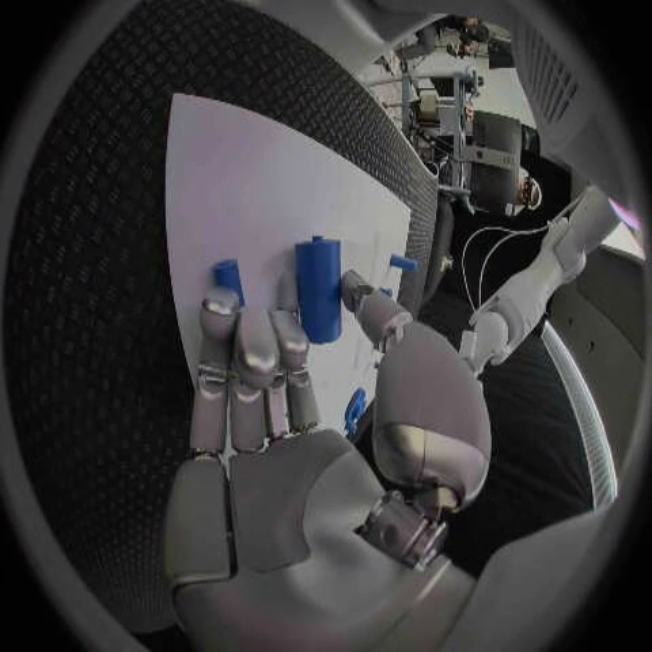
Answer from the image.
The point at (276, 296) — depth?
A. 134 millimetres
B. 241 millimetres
A
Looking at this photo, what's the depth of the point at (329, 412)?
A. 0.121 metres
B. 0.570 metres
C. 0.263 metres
C
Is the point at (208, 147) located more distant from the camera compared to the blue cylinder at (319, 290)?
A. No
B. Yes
A
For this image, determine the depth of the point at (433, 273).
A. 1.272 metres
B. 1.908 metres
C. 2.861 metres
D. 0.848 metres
A
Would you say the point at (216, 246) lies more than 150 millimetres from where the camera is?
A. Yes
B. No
B
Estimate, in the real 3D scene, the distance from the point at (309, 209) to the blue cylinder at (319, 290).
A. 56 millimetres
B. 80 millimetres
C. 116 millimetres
A
